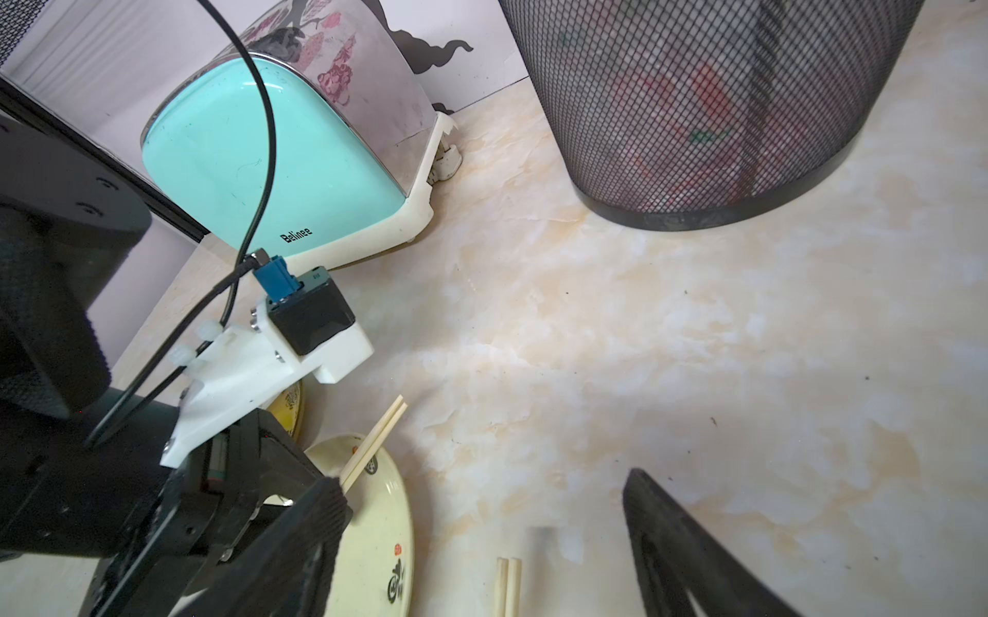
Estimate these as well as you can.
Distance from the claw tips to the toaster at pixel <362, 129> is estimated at 295 mm.
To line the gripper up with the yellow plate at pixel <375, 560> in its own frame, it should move 64 mm left and 134 mm down.
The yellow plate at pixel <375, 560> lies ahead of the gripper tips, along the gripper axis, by 55 mm.
